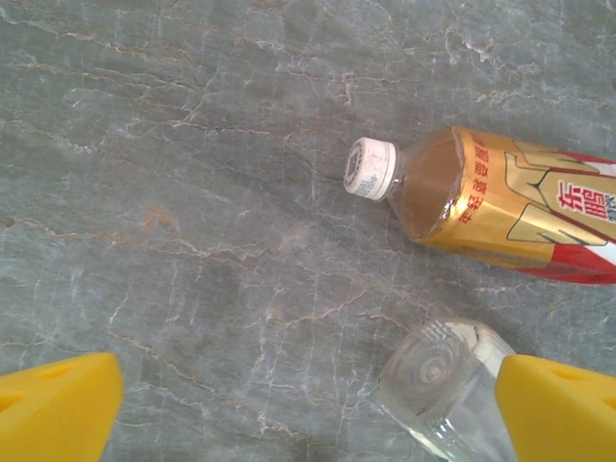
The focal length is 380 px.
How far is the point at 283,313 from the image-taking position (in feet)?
0.69

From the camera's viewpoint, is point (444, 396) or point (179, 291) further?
point (179, 291)

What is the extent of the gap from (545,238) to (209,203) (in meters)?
0.18

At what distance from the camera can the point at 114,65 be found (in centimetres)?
20.8

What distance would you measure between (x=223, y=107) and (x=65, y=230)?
10.7 cm

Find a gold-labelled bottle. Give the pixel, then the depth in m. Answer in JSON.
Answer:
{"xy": [500, 197], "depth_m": 0.179}

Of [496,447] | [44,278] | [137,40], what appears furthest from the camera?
[137,40]

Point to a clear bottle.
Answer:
(443,371)

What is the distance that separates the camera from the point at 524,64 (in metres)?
0.28

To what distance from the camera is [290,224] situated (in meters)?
0.22

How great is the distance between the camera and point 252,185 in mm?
217

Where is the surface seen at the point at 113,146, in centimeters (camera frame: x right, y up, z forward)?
(-10.2, 4.6, 20.3)

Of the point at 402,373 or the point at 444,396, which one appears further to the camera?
the point at 402,373

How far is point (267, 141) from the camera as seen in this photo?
0.731 feet

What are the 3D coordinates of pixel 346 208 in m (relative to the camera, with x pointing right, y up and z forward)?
(0.026, 0.014, 0.228)

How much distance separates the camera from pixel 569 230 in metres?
0.19

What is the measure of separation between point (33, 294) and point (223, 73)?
0.510 feet

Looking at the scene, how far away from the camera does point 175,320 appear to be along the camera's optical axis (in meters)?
0.20

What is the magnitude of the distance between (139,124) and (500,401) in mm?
207
